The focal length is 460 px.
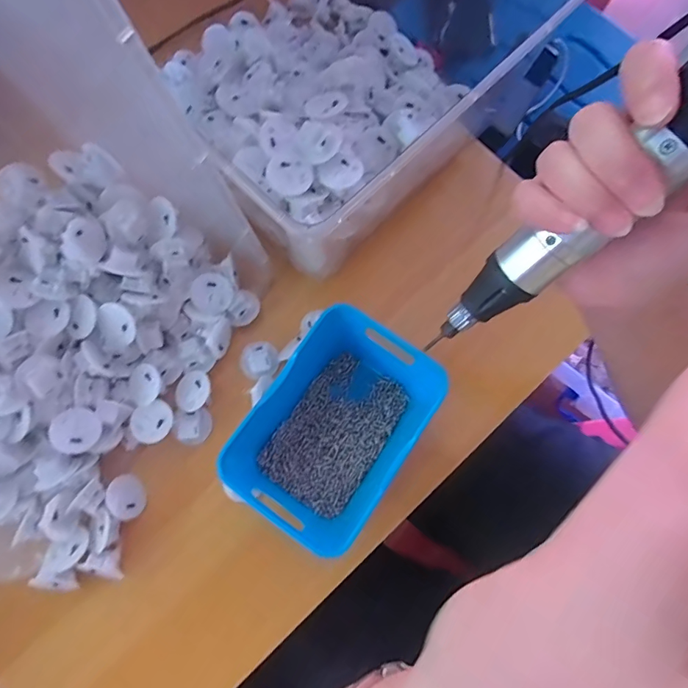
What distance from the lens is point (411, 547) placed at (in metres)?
0.502

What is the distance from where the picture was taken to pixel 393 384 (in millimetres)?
385

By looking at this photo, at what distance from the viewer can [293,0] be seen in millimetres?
503

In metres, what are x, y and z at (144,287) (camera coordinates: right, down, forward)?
(-0.154, -0.043, 0.354)

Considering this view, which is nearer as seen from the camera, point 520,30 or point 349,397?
point 349,397

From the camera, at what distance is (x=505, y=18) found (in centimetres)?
71.1

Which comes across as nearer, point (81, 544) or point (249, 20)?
point (81, 544)

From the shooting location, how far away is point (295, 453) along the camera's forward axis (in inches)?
14.28

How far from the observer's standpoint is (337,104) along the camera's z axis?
13.74 inches

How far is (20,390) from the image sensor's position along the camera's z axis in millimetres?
325

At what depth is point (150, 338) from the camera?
14.36 inches

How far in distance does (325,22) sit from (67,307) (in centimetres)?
40.6

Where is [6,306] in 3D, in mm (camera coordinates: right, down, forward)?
(-242, -27, 329)

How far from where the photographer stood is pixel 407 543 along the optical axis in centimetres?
50.2

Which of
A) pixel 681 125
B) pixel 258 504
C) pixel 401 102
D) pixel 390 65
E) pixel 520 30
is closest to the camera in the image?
pixel 681 125

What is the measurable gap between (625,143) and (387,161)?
23.4cm

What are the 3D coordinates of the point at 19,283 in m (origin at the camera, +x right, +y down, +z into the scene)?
(-0.243, -0.045, 0.343)

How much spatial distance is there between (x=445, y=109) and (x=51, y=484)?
1.483ft

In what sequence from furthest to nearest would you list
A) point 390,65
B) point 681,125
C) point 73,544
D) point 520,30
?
1. point 520,30
2. point 390,65
3. point 73,544
4. point 681,125

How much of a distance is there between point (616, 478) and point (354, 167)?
37.9 centimetres

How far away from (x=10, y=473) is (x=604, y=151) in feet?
1.360

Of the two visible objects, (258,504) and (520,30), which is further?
(520,30)

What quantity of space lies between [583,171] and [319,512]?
0.283m
